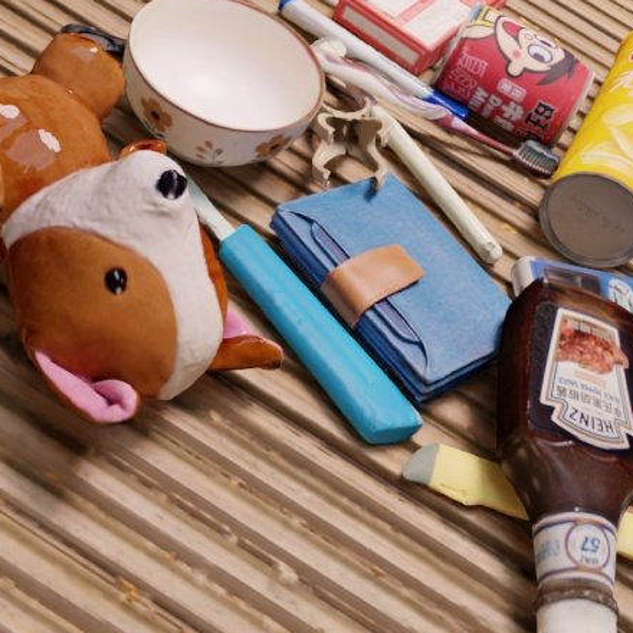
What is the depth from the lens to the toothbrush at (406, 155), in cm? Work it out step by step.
Opposite edges: (322, 40), (503, 257)
Actual size across the line of sight ~ 17.5 cm
Apparent size = sqrt((503 - 322)**2 + (257 - 40)**2) = 283 px
Focal length ~ 1320 px
Distance = focal length * actual size / apparent size = 1320 * 17.5 / 283 = 81.6 cm
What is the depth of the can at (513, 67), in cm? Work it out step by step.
Opposite edges: (451, 41), (573, 112)
Actual size across the line of sight ~ 9.4 cm
Apparent size = sqrt((573 - 451)**2 + (112 - 41)**2) = 141 px
Distance = focal length * actual size / apparent size = 1320 * 9.4 / 141 = 88.0 cm
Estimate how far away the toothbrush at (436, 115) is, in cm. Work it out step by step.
Opposite edges: (312, 49), (552, 172)
Actual size across the line of sight ~ 17.2 cm
Apparent size = sqrt((552 - 312)**2 + (172 - 49)**2) = 270 px
Distance = focal length * actual size / apparent size = 1320 * 17.2 / 270 = 84.1 cm
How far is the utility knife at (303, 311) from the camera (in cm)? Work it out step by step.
Opposite edges: (189, 181), (404, 440)
Actual size across the line of sight ~ 17.6 cm
Apparent size = sqrt((404 - 189)**2 + (440 - 181)**2) = 337 px
Distance = focal length * actual size / apparent size = 1320 * 17.6 / 337 = 68.9 cm
